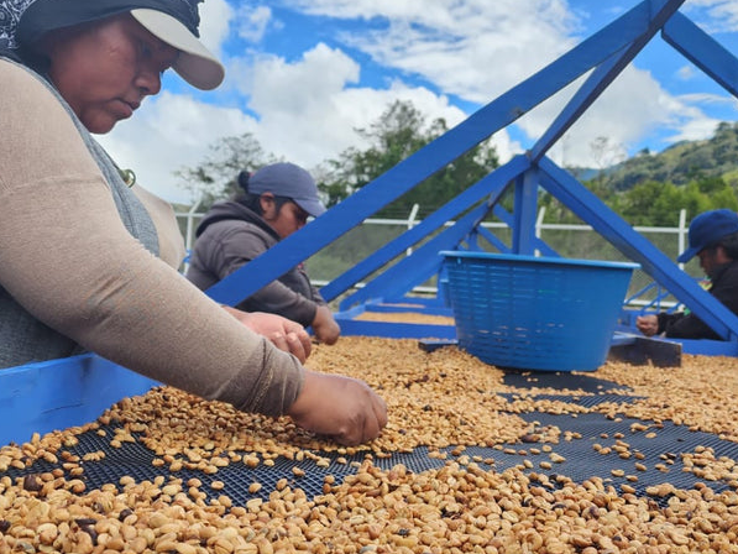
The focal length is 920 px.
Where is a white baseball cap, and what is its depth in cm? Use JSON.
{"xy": [187, 46], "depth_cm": 103.5}
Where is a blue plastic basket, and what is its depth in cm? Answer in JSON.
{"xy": [534, 308], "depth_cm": 194.4}
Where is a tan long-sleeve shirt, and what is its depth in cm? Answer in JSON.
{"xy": [55, 229], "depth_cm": 82.9}
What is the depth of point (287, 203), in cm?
252.5
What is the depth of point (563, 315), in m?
1.94
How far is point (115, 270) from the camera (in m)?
0.84
